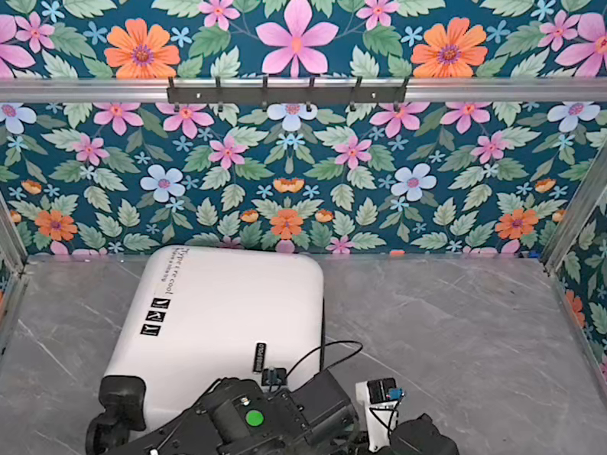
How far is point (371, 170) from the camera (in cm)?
109.6
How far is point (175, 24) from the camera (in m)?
0.878
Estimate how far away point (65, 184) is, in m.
1.110
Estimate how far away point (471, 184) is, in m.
1.119
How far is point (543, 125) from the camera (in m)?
1.016
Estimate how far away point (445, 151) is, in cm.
105.9
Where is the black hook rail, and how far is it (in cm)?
(219, 96), 93.5 cm
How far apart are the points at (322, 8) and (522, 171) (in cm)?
51.9
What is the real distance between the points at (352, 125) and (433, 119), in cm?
14.5
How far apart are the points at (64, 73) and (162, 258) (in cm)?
34.7
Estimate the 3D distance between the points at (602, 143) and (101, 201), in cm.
97.0
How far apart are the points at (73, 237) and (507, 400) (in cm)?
93.4
